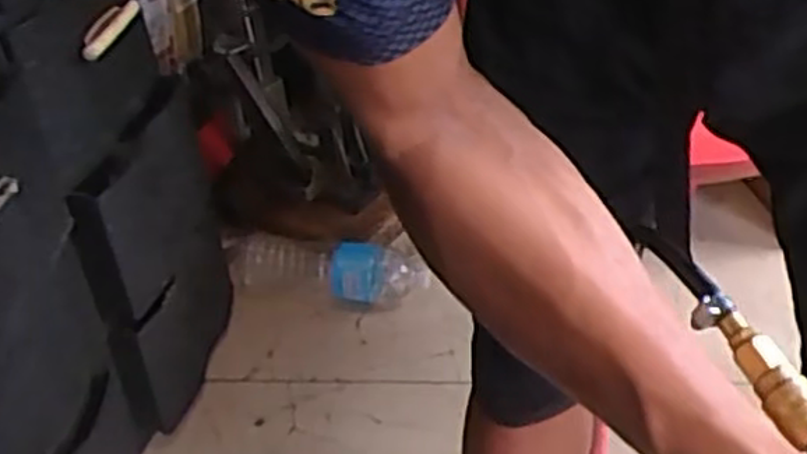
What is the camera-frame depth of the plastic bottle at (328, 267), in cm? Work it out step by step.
Edge pixels: (229, 264), (427, 279)
Real size across the line of sight: about 31.3 cm
Apparent size = sqrt((427 - 229)^2 + (279 - 264)^2) = 199 px
Focal length: about 910 px
Distance from the camera = focal length * real size / apparent size = 910 * 31.3 / 199 = 143.1 cm
